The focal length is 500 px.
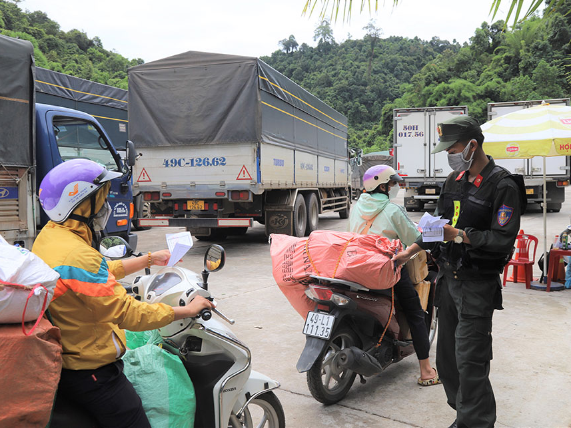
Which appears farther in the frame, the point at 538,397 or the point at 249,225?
the point at 249,225

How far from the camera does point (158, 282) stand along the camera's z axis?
2.19 meters

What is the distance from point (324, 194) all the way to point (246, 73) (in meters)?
5.54

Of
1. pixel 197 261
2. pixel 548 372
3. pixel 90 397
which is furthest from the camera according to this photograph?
pixel 197 261

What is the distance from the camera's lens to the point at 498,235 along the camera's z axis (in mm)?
2599

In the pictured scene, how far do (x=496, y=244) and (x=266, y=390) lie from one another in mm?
1379

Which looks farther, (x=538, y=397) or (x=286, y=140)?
(x=286, y=140)

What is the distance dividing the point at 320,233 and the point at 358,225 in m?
0.47

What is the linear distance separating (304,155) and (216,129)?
3.41 m

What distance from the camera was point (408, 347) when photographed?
148 inches

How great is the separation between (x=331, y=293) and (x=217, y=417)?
1230 millimetres

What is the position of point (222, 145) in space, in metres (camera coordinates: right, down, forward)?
(-1.16, -1.26, 9.29)

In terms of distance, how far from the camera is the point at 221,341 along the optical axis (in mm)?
2259

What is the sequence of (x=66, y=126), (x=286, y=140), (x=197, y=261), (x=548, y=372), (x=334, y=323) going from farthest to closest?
1. (x=286, y=140)
2. (x=197, y=261)
3. (x=66, y=126)
4. (x=548, y=372)
5. (x=334, y=323)

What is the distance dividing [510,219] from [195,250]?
327 inches

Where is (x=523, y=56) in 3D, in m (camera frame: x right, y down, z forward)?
(20.78, -13.79, 43.49)

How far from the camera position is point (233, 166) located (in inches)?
363

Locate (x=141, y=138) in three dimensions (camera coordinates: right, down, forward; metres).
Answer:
(-2.76, -1.46, 9.73)

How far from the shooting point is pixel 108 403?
6.00 feet

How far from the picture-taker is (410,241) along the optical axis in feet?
12.1

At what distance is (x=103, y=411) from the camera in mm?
1824

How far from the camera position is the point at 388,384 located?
12.2ft

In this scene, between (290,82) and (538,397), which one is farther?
(290,82)
